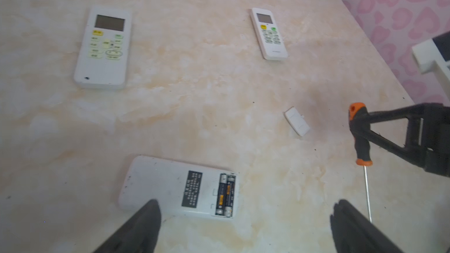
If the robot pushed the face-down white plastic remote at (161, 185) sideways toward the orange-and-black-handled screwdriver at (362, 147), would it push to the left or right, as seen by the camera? Right.
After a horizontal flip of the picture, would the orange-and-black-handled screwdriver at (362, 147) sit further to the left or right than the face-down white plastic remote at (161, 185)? Left.
